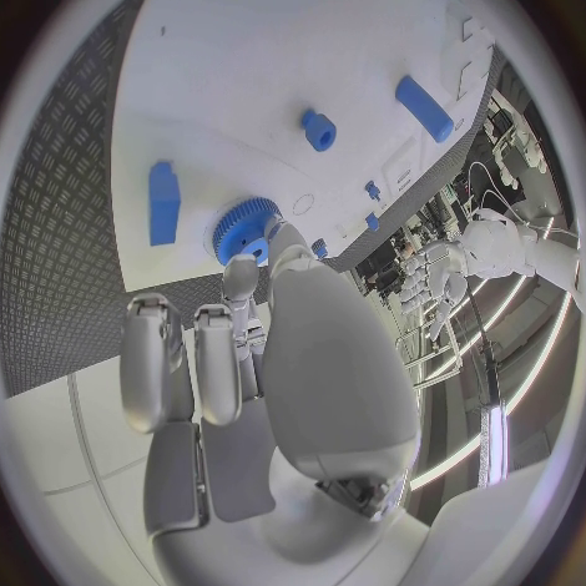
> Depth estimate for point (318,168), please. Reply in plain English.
The camera sees point (318,168) at a depth of 12.0 centimetres.
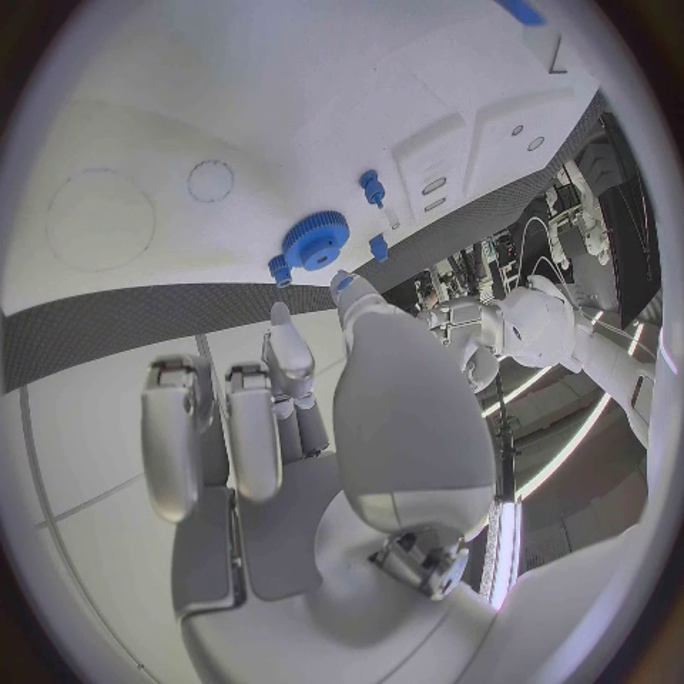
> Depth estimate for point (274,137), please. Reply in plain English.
The camera sees point (274,137) at a depth of 6.8 centimetres.
